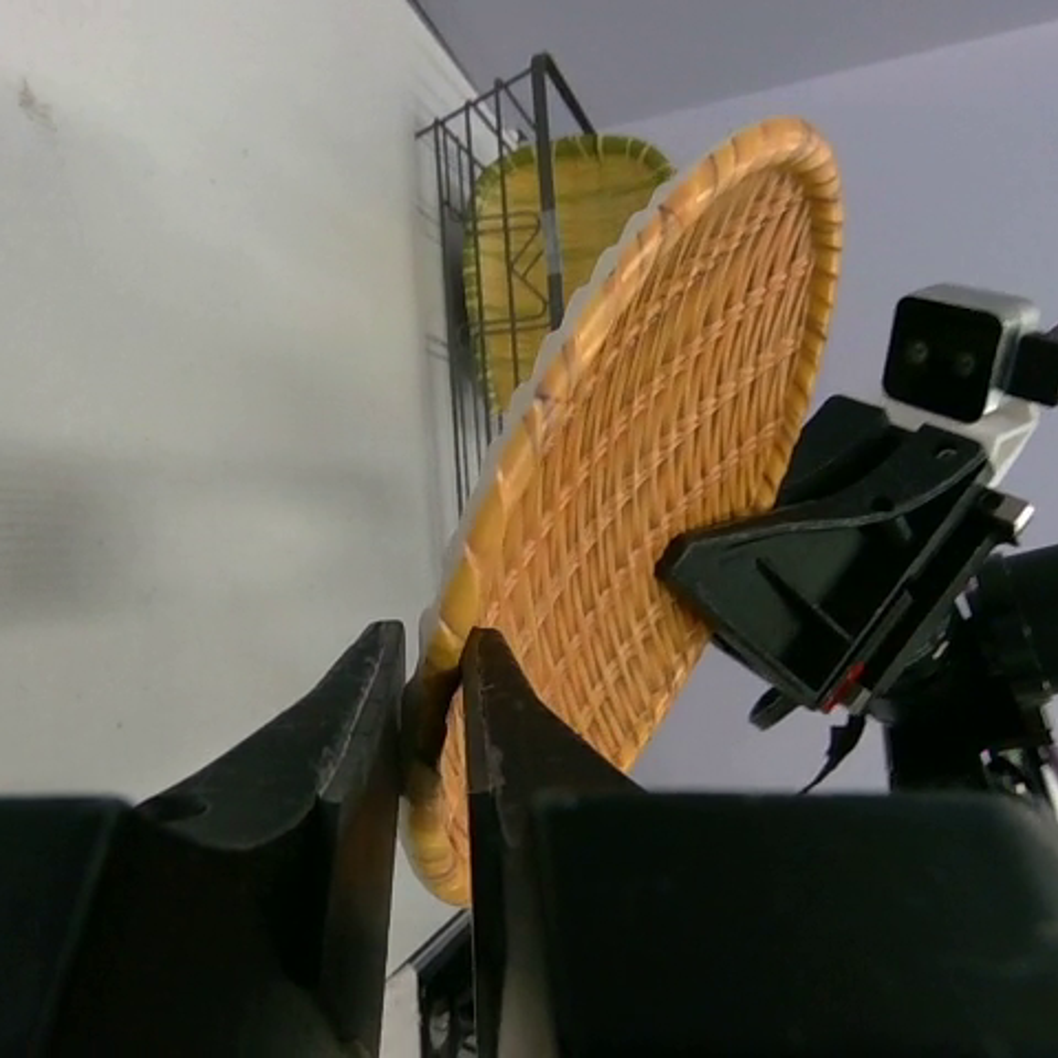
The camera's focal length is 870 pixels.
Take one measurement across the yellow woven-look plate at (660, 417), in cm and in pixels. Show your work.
Actual span ≈ 16.3 cm
Edges: (433, 891), (799, 122)
Span in pixels = sqrt((799 - 433)^2 + (891 - 122)^2) = 852 px
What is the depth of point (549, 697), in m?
0.195
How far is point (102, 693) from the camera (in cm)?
33.8
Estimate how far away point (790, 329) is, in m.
0.216
